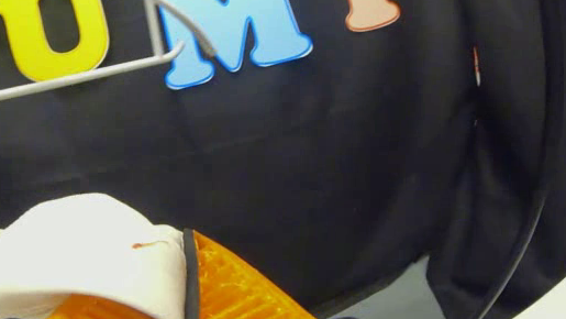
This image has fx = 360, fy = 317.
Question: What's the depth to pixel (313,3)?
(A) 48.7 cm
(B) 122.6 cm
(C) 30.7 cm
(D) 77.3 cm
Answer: (D) 77.3 cm

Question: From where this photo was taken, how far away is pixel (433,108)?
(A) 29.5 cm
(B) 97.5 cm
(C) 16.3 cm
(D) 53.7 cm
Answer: (B) 97.5 cm

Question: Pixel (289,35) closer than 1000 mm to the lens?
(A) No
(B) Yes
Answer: (B) Yes

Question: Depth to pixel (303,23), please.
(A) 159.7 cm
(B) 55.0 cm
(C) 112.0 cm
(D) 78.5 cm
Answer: (D) 78.5 cm

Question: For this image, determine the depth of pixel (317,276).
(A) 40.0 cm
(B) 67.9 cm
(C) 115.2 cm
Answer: (C) 115.2 cm

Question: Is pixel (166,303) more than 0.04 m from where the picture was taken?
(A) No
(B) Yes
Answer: (B) Yes

